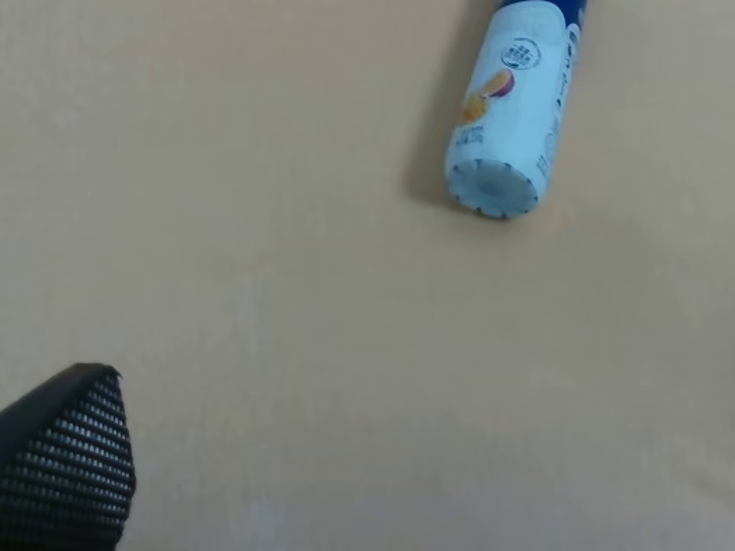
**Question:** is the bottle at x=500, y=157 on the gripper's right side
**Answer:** Yes.

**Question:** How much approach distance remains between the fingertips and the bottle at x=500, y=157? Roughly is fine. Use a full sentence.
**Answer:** Only counting the approach direction, the bottle at x=500, y=157 is forward of the fingertip plane by 26 cm.

